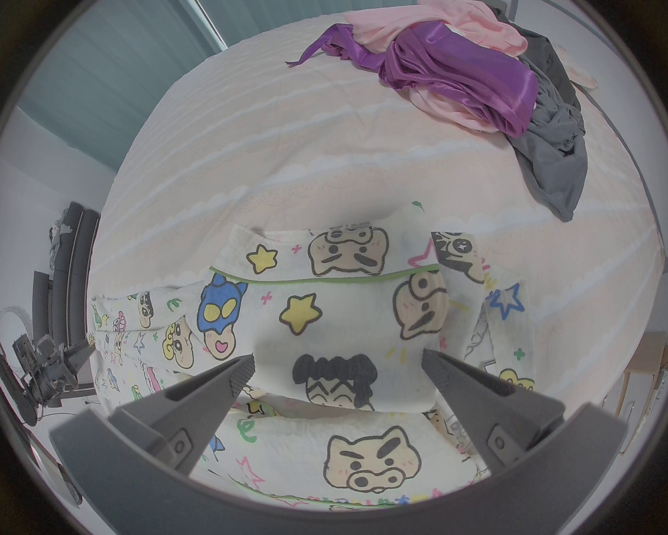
1. Depth of the spot at pixel (304, 414) from the viewer? Use cm.
Approx. 11 centimeters
2. Depth of the spot at pixel (287, 232) from the viewer? Use cm.
Approx. 14 centimeters
3. Depth of the spot at pixel (197, 131) from the viewer? Use cm.
Approx. 21 centimeters
